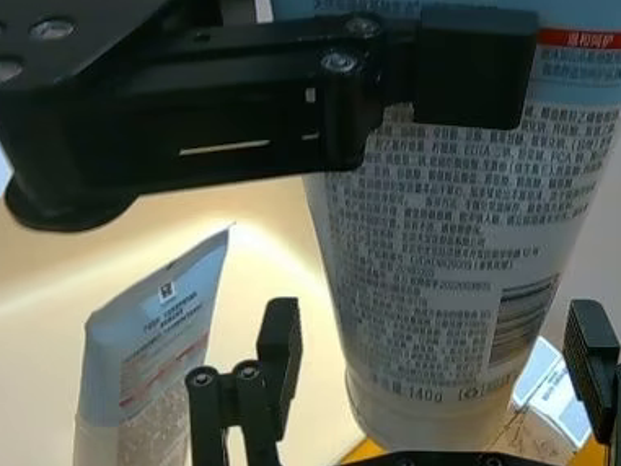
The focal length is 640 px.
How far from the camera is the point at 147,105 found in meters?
0.10

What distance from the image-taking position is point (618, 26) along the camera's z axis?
8.6 cm

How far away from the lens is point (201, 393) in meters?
0.13

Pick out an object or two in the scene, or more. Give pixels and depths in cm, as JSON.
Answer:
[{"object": "printed squeeze tube", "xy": [471, 184], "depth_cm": 11.0}, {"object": "smaller tube", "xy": [149, 414], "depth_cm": 27.9}]

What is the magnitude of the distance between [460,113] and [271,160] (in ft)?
0.09

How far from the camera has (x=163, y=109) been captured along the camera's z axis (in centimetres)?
9.9

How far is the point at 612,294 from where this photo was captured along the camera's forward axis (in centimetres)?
36.8

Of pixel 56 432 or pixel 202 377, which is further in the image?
pixel 56 432

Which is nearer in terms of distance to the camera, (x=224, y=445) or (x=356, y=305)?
(x=224, y=445)

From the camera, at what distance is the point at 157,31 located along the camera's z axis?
0.344 ft

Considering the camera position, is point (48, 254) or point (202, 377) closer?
point (202, 377)

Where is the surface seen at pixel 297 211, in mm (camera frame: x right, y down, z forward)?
(-9, -18, 525)

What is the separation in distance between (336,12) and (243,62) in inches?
0.65

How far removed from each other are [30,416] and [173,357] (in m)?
0.15

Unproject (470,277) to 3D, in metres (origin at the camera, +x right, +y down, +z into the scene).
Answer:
(0.032, 0.009, 0.126)

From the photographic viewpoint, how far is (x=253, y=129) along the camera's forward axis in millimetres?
103

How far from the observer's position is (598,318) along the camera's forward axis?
0.15 metres

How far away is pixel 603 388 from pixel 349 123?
0.258 feet
